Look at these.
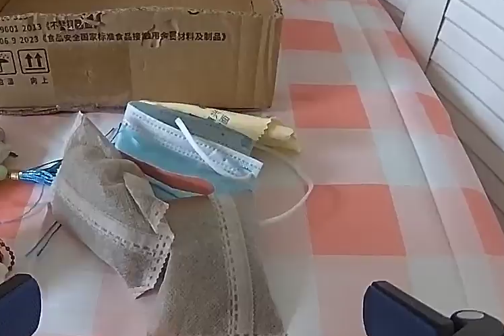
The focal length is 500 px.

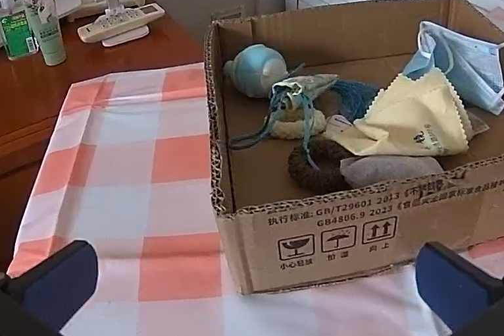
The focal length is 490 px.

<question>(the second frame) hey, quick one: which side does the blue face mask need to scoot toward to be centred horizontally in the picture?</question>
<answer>left</answer>
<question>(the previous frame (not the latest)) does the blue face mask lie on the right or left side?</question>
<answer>left</answer>
